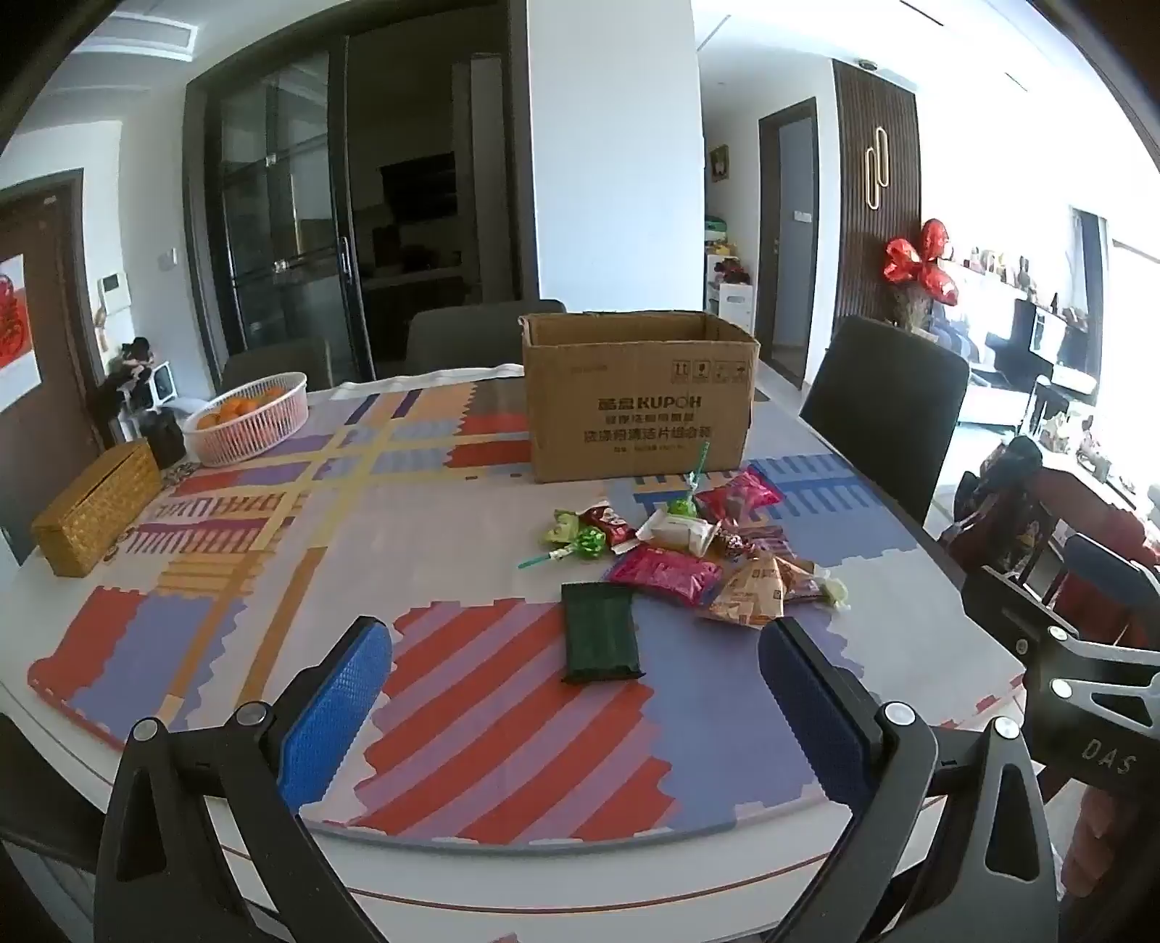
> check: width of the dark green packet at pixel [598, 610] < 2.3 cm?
No.
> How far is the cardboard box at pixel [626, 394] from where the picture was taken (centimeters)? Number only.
41.8
